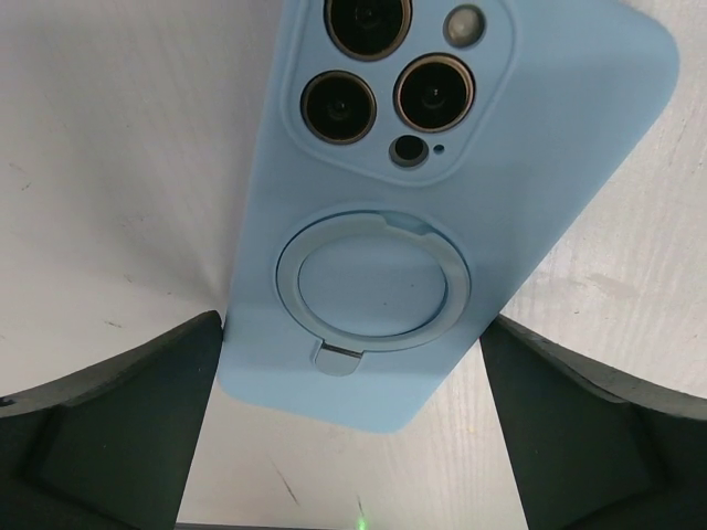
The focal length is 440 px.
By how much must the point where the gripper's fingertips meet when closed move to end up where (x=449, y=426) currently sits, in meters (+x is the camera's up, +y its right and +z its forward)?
(-0.051, 0.043, 0.042)

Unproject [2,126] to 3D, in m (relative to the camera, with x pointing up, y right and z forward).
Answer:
(0.038, -0.093, 0.112)

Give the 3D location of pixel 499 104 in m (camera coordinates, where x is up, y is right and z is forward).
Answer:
(0.035, 0.030, 0.091)

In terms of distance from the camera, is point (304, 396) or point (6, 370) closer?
point (304, 396)

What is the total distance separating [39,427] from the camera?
0.065m

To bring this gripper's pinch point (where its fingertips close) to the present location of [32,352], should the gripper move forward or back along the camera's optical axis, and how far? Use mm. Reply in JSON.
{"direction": "forward", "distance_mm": 33}

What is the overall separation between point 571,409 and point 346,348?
0.244 feet

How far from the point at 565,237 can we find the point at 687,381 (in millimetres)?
88

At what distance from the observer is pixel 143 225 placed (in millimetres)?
130

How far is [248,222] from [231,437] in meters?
0.144

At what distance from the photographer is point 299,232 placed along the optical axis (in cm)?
11.6

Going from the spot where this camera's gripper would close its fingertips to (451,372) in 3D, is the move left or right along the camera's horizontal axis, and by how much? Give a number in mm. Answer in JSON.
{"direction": "right", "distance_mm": 38}

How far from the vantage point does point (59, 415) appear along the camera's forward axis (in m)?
0.070

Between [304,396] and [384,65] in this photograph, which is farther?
[304,396]

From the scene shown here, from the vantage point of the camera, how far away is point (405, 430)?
0.197 meters

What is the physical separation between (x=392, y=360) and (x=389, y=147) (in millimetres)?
77

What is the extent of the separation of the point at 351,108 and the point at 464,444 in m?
0.165

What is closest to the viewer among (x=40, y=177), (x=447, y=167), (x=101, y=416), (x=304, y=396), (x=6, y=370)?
(x=101, y=416)

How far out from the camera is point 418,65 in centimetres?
8.6

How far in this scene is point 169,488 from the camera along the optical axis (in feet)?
0.360

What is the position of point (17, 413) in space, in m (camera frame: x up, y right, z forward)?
(-0.022, -0.052, 0.066)

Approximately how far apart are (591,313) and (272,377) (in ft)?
0.366

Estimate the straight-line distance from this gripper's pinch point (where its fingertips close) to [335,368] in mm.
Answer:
18

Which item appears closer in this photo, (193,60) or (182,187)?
(193,60)

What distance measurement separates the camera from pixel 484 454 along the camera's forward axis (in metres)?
0.205

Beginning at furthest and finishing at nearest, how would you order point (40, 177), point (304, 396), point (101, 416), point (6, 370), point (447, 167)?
point (6, 370)
point (304, 396)
point (40, 177)
point (447, 167)
point (101, 416)

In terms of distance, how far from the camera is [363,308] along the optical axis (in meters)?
0.134
